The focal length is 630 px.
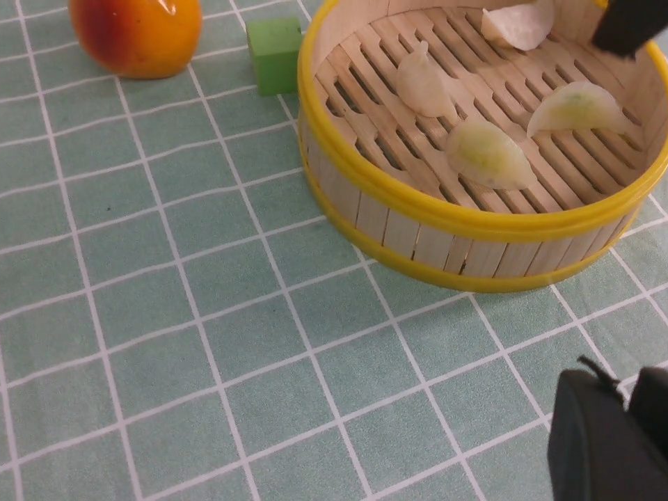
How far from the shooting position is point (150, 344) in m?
0.33

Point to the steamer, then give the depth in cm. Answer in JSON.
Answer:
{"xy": [479, 223], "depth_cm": 30.3}

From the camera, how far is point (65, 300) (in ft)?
1.13

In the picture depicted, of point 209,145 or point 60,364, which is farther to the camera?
point 209,145

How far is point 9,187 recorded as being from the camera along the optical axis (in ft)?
1.26

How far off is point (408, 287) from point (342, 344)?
0.172 ft

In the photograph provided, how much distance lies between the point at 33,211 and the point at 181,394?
14.7 centimetres

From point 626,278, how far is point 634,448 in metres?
0.31

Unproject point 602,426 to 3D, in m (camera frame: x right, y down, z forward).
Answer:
(0.038, 0.025, 0.087)

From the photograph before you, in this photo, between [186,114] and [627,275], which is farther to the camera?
[186,114]

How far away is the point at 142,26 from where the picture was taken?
1.285 ft

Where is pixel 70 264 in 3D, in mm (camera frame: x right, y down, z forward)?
(-145, 8, 358)

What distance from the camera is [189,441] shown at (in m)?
0.30

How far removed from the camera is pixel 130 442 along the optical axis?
11.96 inches

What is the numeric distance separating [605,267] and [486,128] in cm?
11.1

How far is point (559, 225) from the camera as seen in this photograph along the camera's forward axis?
0.31 metres

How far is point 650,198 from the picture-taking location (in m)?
0.40

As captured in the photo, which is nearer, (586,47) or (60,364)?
(60,364)
